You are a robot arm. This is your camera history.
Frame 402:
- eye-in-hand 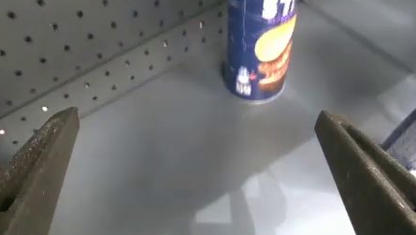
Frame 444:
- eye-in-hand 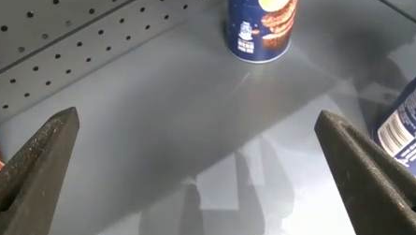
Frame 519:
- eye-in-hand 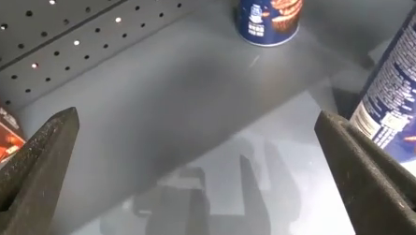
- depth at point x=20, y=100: 31cm
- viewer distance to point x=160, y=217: 25cm
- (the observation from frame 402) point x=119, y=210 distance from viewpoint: 28cm
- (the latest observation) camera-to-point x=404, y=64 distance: 19cm
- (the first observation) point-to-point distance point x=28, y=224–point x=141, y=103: 28cm
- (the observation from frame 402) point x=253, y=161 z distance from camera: 30cm
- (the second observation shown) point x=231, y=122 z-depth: 29cm
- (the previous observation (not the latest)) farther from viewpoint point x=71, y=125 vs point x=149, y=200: point x=149, y=200
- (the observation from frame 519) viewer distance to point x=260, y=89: 31cm
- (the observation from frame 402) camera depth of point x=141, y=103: 35cm
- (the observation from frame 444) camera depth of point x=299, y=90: 31cm
